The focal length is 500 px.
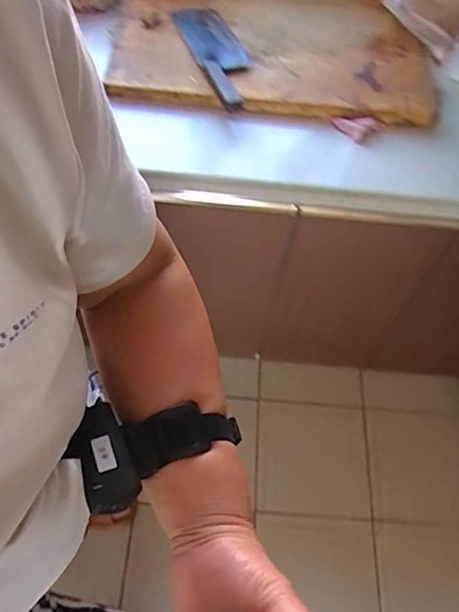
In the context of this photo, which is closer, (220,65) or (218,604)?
(218,604)

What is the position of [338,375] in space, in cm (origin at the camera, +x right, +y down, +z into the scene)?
(31.6, 20.3, 145.1)

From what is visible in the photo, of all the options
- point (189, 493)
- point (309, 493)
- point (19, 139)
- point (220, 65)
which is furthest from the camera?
point (309, 493)

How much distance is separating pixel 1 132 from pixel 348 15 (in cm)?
104.7

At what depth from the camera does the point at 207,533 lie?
0.321 meters

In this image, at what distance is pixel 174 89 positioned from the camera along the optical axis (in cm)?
87.3

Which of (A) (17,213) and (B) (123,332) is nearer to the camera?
(A) (17,213)

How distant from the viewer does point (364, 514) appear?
4.184 feet

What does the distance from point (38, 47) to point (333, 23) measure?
100.3cm

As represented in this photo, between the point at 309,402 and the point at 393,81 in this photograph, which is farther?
the point at 309,402

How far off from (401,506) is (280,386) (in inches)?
17.31

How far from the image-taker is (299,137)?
0.904 metres

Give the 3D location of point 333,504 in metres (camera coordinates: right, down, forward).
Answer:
(0.272, 0.520, 1.301)

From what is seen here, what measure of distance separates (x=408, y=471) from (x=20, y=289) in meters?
1.321

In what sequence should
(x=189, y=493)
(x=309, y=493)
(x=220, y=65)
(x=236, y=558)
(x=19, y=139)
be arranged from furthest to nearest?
(x=309, y=493), (x=220, y=65), (x=189, y=493), (x=236, y=558), (x=19, y=139)

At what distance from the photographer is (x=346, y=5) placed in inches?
41.93

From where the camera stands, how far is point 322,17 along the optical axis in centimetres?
107.8

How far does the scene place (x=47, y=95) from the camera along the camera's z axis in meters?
0.209

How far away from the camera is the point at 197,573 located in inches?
12.45

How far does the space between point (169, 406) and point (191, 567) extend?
104 millimetres

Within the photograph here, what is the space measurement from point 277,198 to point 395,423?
32.84 inches

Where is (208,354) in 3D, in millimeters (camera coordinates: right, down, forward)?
(-16, 36, 366)

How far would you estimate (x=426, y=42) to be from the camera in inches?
38.77
